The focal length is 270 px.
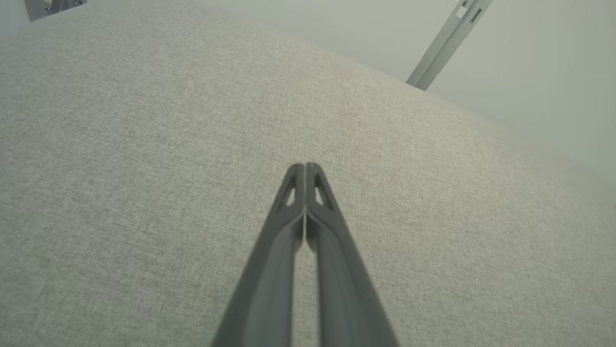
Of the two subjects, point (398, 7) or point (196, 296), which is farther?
point (398, 7)

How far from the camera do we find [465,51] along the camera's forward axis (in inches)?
26.95

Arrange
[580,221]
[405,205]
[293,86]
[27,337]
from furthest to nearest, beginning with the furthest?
[580,221]
[293,86]
[405,205]
[27,337]

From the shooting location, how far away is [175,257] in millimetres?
142

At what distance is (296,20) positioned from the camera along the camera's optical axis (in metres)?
0.652

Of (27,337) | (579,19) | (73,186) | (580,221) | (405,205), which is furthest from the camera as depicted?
(579,19)

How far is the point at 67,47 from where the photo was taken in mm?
203

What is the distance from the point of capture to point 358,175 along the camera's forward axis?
228mm

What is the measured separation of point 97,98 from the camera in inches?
7.16

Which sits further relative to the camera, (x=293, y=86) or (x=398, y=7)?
(x=398, y=7)

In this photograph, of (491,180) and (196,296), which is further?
(491,180)

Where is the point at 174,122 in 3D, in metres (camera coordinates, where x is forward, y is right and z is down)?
(0.193, -0.099, -0.038)

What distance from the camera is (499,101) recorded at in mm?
778

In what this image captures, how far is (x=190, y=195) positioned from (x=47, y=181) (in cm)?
7.7

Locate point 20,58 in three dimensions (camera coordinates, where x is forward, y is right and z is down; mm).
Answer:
(179, -220, -87)

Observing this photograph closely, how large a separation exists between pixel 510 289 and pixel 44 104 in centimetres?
36.3

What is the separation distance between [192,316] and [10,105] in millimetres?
179

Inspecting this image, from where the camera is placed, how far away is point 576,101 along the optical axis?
2.450ft

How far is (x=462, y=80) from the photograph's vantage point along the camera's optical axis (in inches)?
29.34

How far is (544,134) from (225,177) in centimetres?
105.3

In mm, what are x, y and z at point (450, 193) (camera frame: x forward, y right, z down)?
(259, 135, 19)

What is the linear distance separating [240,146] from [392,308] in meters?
0.150

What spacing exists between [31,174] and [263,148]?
141mm
